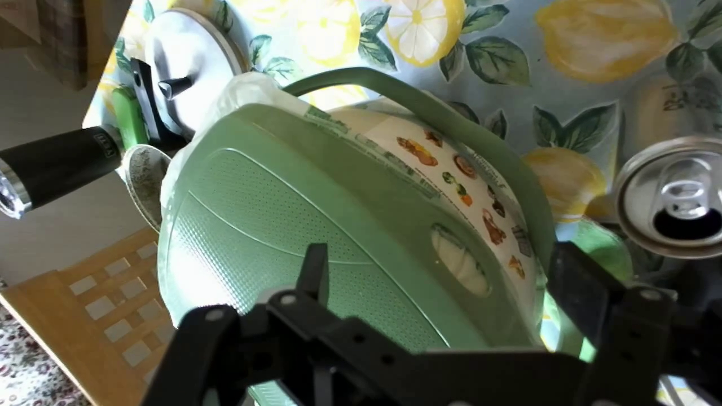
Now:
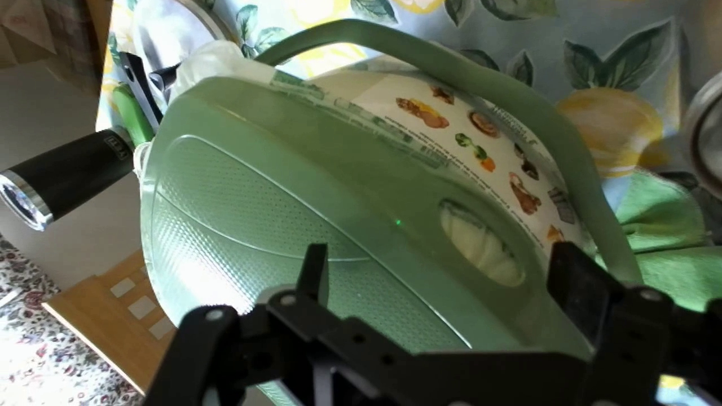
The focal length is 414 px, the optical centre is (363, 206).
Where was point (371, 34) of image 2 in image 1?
[380, 81]
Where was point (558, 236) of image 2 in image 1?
[517, 265]
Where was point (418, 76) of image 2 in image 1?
[414, 120]
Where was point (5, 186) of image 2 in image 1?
out of view
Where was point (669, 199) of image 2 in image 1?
[607, 245]
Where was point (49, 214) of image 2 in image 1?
[29, 203]
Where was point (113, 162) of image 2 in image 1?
[99, 159]
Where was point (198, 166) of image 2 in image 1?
[233, 174]
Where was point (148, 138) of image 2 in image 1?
[140, 140]
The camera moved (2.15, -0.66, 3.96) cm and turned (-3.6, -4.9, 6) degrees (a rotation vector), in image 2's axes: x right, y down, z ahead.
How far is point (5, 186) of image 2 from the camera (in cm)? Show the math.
Same point in image 1: out of view, so can't triangulate
Depth ≈ 56.4 cm
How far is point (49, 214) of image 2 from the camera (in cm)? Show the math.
Same point in image 1: (29, 203)
Lens distortion: small
Corrected for the turn = (29, 203) rotated by (3.6, 4.9, -6) degrees = (84, 209)
Parallax in x = 84 - 49 = 35 px
Pixels from centre = 84 - 363 = -279 px
Depth = (focal length · move right - pixels from centre · move ahead) / parallax = (414 · 2.15 - (-279) · 3.96) / 35 = (890.1 - (-1104.84)) / 35 = 1994.94 / 35 = 57.0 cm
